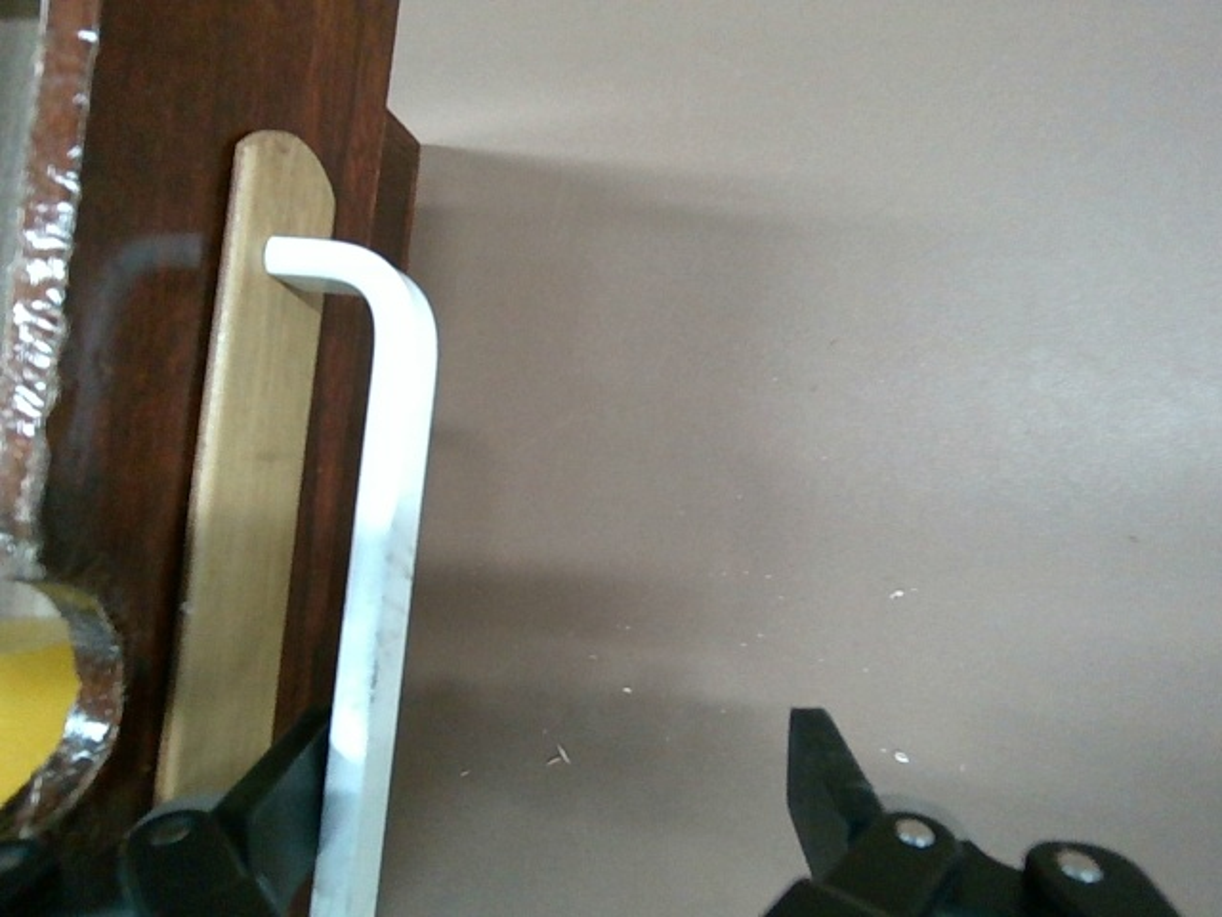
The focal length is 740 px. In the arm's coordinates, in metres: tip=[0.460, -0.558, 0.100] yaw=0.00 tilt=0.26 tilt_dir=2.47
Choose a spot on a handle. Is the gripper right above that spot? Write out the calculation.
Handle: at (312, 266)
Spot straight below the gripper: (650, 657)
Offset right in the picture ≈ -0.038 m
Offset up in the picture ≈ 0.098 m
Picture right, in the arm's axes = (cos(yaw), sin(yaw)) = (cos(0.00), sin(0.00)) = (1.000, 0.000)
Picture up, in the arm's axes = (-sin(yaw), cos(yaw)) = (0.000, 1.000)
Move = offset right * picture right + offset up * picture up = -0.038 * (1.000, 0.000) + 0.098 * (0.000, 1.000) = (-0.038, 0.098) m
New position = tip + move = (0.460, -0.558) + (-0.038, 0.098) = (0.422, -0.460) m
Length of the move = sqrt((-0.038)^2 + 0.098^2) = 0.105 m
Lined up (within 0.02 m)? 0.105 >= 0.02, so no
